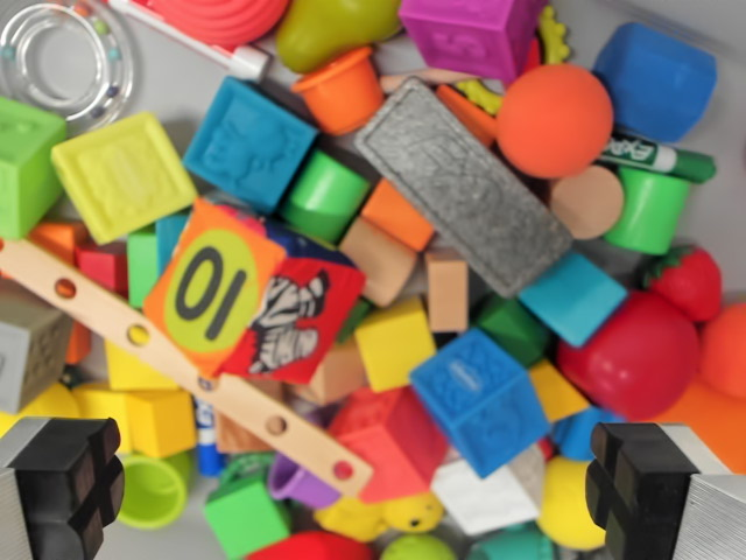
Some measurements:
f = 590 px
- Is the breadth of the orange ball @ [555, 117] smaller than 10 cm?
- Yes.
